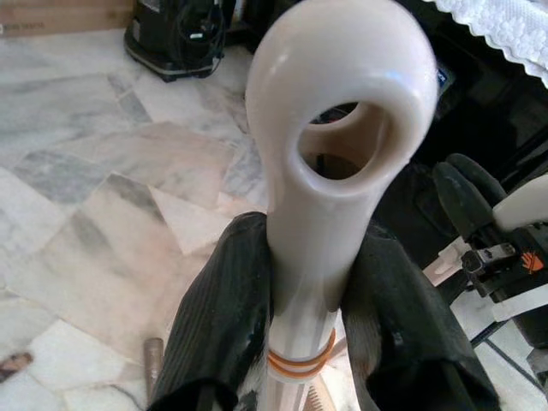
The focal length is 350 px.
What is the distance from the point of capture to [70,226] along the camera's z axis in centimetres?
88.7

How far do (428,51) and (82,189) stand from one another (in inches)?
41.56

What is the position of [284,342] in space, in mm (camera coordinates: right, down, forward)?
(2, 39, 99)

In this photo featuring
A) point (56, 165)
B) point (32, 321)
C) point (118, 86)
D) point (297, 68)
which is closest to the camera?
point (297, 68)

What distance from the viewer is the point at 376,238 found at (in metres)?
0.078

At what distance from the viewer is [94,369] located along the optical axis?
0.721 metres

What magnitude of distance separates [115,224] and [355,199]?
97.5cm

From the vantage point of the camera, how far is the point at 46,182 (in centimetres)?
93.4

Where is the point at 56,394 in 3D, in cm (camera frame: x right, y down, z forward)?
(-42.8, 36.9, 67.4)

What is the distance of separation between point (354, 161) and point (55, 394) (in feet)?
2.754

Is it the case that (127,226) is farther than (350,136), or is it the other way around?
(127,226)

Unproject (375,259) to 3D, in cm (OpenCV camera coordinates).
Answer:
(2.0, 1.1, 7.2)

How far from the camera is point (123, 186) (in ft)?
3.304

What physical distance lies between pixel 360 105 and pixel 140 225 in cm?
96.9

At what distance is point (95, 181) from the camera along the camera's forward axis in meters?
0.985

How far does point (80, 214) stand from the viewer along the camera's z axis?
915mm

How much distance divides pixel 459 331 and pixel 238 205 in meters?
1.058

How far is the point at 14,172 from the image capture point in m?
0.921

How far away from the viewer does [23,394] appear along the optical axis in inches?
25.91

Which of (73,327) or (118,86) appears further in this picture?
(118,86)

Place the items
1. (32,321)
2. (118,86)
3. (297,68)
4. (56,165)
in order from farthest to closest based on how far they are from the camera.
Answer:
(118,86), (56,165), (32,321), (297,68)

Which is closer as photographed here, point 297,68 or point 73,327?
point 297,68
